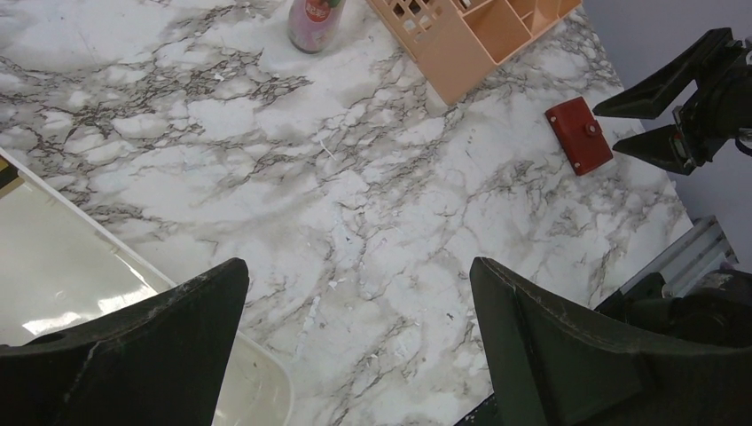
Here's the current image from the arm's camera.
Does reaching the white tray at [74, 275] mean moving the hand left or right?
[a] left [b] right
[a] left
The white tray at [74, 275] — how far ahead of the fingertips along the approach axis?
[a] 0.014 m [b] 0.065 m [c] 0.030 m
[b] 0.065 m
